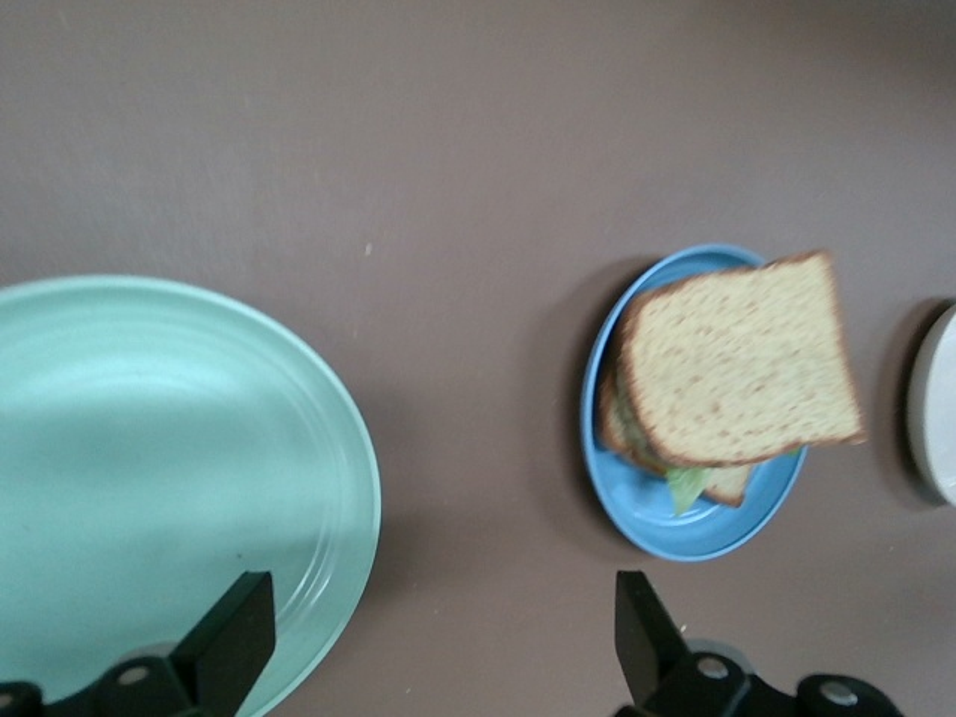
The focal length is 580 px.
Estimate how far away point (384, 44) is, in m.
0.278
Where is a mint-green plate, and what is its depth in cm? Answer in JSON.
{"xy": [184, 448], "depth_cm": 24.6}
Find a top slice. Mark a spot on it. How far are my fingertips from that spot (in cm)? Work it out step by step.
Where the fingertips would meet: pixel (446, 583), depth ≈ 16.4 cm
Top slice: pixel (735, 366), depth ≈ 32.7 cm
Forward = object depth − fingertip depth = 32.7 − 16.4 = 16.3 cm
Right of the fingertips ≈ 15.4 cm
Down from the fingertips ≈ -6.1 cm
Total distance = √(forward² + right² + down²) = √(16.3² + 15.4² + (-6.1)²) = 23.2 cm
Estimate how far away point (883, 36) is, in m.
0.450
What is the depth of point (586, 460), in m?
0.330
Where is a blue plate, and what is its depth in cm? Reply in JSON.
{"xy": [708, 531], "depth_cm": 38.5}
